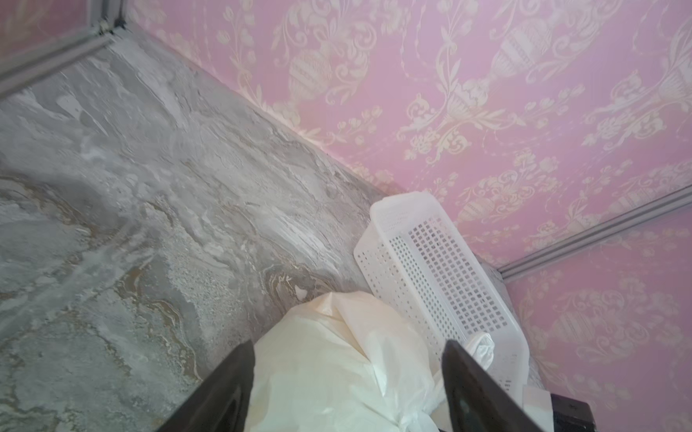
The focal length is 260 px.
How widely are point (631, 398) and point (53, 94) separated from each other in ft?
3.854

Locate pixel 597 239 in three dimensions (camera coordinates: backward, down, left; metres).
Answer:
(-0.764, 0.062, -0.732)

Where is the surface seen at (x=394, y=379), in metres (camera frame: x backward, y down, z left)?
(-0.269, 0.152, -0.048)

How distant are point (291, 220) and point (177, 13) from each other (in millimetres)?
396

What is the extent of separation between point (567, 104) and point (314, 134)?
0.532m

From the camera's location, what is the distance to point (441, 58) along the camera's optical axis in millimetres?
478

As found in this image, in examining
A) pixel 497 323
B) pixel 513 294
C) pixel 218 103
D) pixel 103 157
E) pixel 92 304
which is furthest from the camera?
pixel 513 294

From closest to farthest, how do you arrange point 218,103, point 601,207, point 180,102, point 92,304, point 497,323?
point 92,304 < point 180,102 < point 218,103 < point 497,323 < point 601,207

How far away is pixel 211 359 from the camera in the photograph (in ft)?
0.931

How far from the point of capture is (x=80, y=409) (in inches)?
8.47

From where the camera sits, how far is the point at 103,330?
243 mm

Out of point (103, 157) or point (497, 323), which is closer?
point (103, 157)

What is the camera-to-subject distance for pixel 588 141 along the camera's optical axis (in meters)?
0.579

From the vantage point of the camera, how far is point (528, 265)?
2.891 feet

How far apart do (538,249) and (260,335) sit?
903 millimetres

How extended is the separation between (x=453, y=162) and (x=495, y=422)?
63.7cm

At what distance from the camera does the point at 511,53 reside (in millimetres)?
466

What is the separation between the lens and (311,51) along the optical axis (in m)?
0.481

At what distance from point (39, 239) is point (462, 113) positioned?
0.649 metres

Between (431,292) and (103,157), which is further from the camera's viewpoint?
(431,292)

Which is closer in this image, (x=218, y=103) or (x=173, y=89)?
(x=173, y=89)

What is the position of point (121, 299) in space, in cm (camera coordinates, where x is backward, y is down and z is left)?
(-26.1, 7.5, 21.8)

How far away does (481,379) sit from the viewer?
0.077m
